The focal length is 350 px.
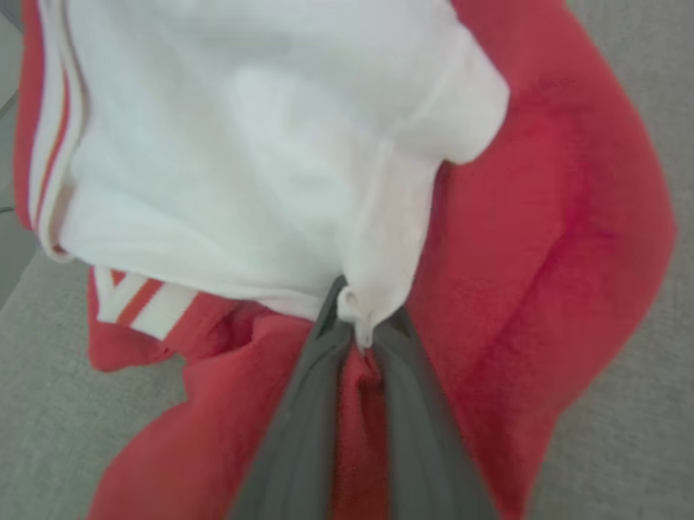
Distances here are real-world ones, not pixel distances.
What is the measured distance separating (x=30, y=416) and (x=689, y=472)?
0.642 feet

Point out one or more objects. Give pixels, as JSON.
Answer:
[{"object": "crumpled red-and-white cloth garment", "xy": [546, 216]}]

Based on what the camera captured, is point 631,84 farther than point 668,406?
Yes

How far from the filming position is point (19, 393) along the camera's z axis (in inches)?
4.44

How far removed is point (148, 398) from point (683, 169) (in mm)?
195

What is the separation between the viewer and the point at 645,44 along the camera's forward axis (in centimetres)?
14.6

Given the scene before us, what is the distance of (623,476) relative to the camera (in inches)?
3.25

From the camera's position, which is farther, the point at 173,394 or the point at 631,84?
the point at 631,84

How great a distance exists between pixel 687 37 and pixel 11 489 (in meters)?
0.318

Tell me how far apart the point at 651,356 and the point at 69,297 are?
0.191 metres

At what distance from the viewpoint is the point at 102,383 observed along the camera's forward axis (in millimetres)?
109

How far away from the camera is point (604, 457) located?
85 millimetres

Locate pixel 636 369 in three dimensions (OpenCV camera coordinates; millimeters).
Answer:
(82, 31, 92)

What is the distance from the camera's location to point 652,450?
0.084m

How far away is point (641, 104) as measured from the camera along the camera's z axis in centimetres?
12.9

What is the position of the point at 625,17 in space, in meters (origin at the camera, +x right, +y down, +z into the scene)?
(0.132, -0.115, 0.156)

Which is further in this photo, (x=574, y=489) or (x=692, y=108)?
(x=692, y=108)

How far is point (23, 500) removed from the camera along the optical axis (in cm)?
9.8
